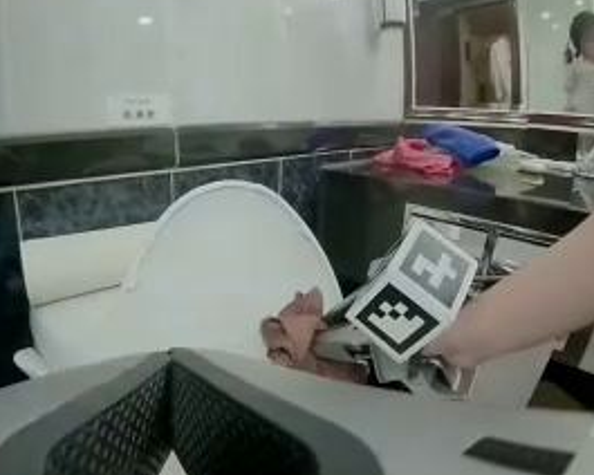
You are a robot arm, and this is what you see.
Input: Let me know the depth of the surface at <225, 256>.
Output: Roughly 349 millimetres.
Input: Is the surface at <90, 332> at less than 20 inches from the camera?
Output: Yes.
